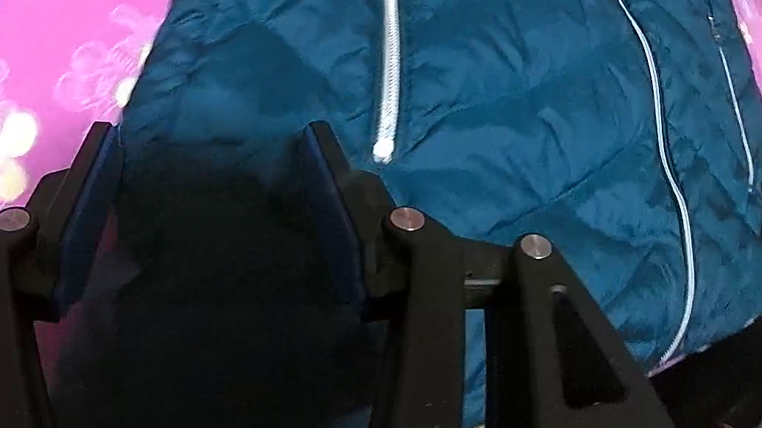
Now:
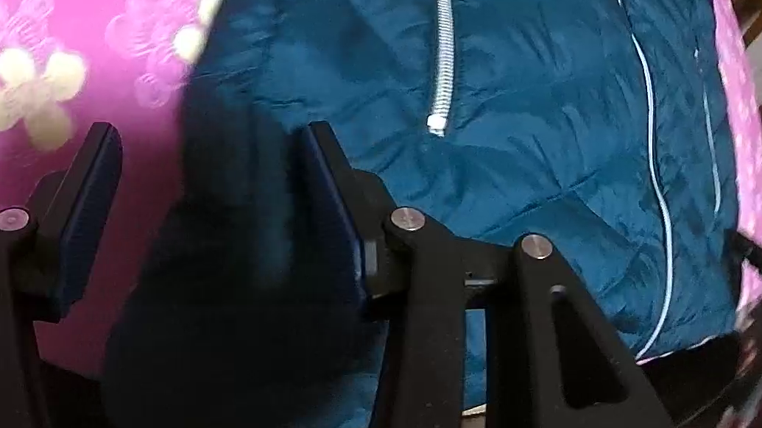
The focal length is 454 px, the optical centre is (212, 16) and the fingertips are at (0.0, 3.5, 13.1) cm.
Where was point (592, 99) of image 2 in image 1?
[578, 96]
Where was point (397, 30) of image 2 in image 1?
[334, 57]
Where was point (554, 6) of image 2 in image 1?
[526, 3]
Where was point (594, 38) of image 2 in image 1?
[578, 29]
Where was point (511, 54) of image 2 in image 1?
[471, 63]
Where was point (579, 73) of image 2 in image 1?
[560, 71]
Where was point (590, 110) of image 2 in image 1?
[575, 109]
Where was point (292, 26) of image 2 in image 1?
[210, 70]
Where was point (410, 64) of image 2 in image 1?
[349, 91]
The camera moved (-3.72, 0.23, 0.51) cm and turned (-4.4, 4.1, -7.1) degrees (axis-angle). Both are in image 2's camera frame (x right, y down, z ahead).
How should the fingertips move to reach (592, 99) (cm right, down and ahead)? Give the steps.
In image 1: (578, 96)
Lens distortion: too large to triangulate
Depth ≈ 16.1 cm
Right of the camera ≈ 18.6 cm
Down from the camera ≈ 4.1 cm
From the fingertips = (right, down, depth) - fingertips = (18.6, 4.1, 16.1) - (0.0, 3.5, 13.1) = (18.6, 0.6, 3.0) cm
Between the fingers? no
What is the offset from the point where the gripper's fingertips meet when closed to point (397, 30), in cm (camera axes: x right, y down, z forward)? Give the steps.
In image 1: (334, 57)
Lens distortion: too large to triangulate
Depth ≈ 15.5 cm
Right of the camera ≈ 6.7 cm
Down from the camera ≈ 0.5 cm
From the fingertips = (right, down, depth) - fingertips = (6.7, 0.5, 15.5) - (0.0, 3.5, 13.1) = (6.7, -3.0, 2.4) cm
Between the fingers? no
